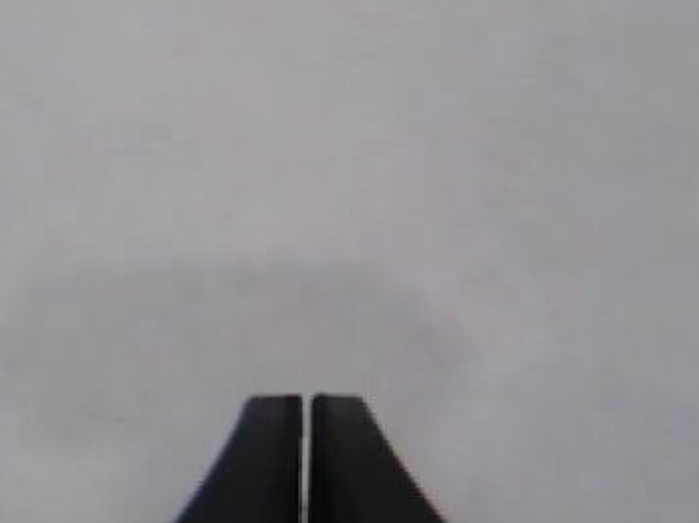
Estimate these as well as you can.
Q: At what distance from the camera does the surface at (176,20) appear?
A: Approx. 21.7 cm.
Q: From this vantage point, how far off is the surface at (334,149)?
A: Approx. 20.7 cm.
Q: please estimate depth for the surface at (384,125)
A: Approx. 21.2 cm.
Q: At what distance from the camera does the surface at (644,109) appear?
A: Approx. 22.5 cm.
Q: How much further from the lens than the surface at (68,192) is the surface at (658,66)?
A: Approx. 3.9 cm.
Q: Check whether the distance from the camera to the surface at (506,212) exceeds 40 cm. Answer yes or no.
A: No.
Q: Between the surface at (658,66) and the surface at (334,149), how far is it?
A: Approx. 8.2 cm.
